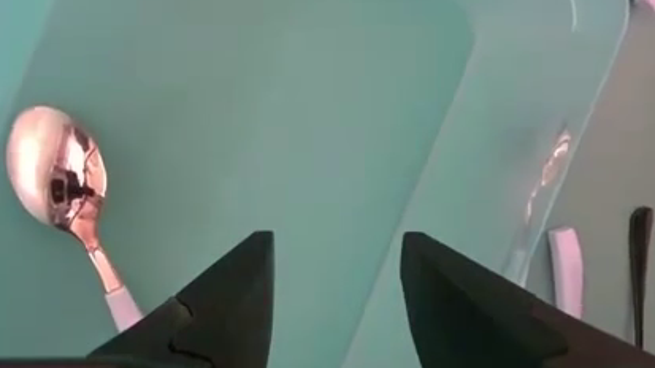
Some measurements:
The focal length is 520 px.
how far pixel (237, 291) from the pale teal plastic tray near (256, 16)
No need to be exact. Reply in plain English.
The Euclidean distance from pixel (237, 291) to the pale teal plastic tray near (256, 16) measures 14 centimetres.
Tell me the distance from the viewpoint to the pale teal plastic tray near (256, 16). No need to be exact. Reply in plain English.
Along the camera's viewing axis, the pale teal plastic tray near (256, 16) is 19 centimetres out.
If I'm looking through this camera, how far away is pixel (237, 291)? No need to be exact. Reply in plain English.
The distance between the lens and pixel (237, 291) is 8 centimetres.
